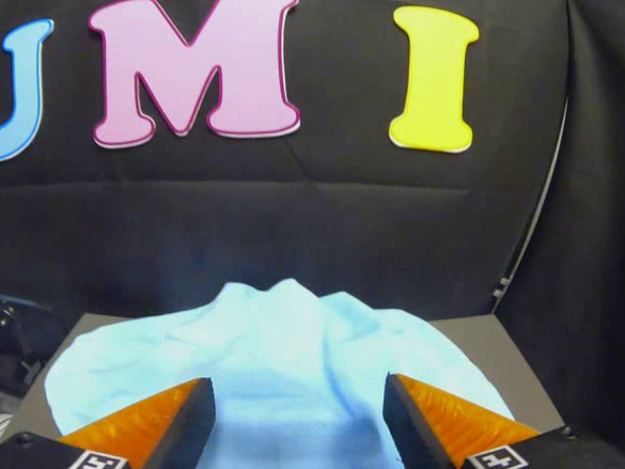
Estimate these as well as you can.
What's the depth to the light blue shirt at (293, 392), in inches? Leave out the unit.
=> 8
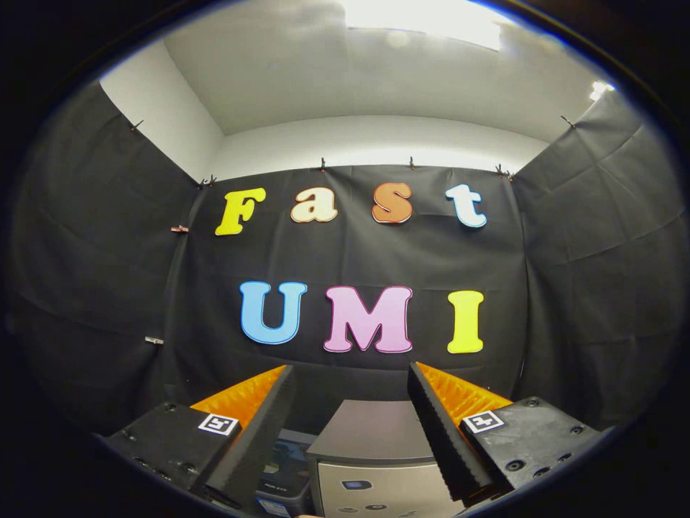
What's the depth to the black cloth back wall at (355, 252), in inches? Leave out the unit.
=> 42
